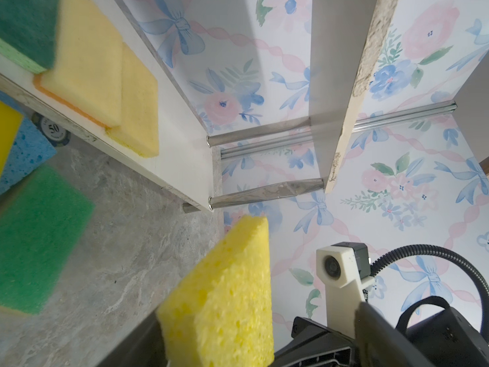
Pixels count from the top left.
How far forward is the dark green sponge at [10, 262], measured from the fingertips along where the gripper points?
81 millimetres
What lateral offset do the fingertips have to make up to be aligned with the dark green sponge at [10, 262]?
left: 211 millimetres
